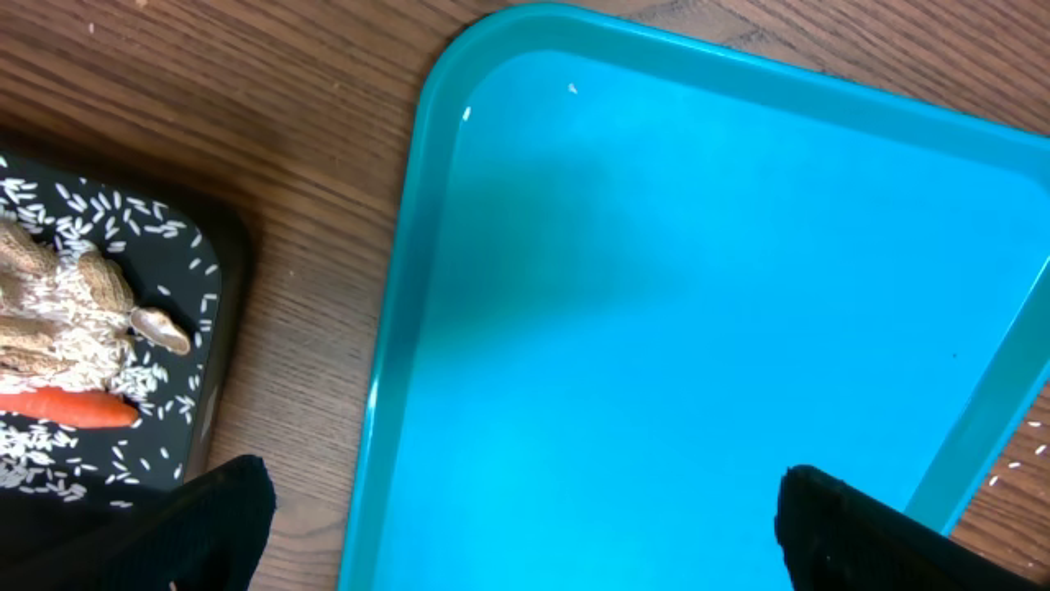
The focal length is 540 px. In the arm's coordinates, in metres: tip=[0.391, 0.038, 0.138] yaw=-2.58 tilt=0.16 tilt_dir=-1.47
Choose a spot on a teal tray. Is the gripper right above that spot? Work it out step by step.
Teal tray: pixel (719, 284)
Where the gripper would land: (503, 271)
Offset right in the picture ≈ 0.097 m
Offset up in the picture ≈ -0.008 m
Picture right, in the arm's axes = (cos(yaw), sin(yaw)) = (cos(-2.58), sin(-2.58)) = (-0.846, -0.533)
Picture up, in the arm's axes = (-sin(yaw), cos(yaw)) = (0.533, -0.846)
Move = offset right · picture right + offset up · picture up = 0.097 · (-0.846, -0.533) + (-0.008) · (0.533, -0.846) = (-0.086, -0.045) m
Target = tip + move = (0.391, 0.038) + (-0.086, -0.045) = (0.305, -0.007) m
Distance to move = √((-0.086)² + (-0.045)²) = 0.097 m
Lined up (within 0.02 m)? 0.097 ≥ 0.02, so no
